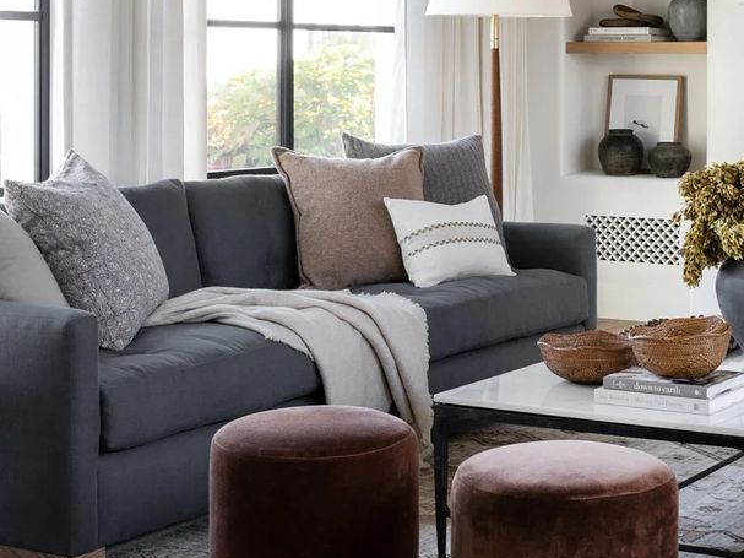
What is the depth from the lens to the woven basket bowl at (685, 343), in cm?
340.4
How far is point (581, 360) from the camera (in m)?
3.59
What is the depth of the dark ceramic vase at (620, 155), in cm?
712.5
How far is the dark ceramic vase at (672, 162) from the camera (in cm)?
699.2
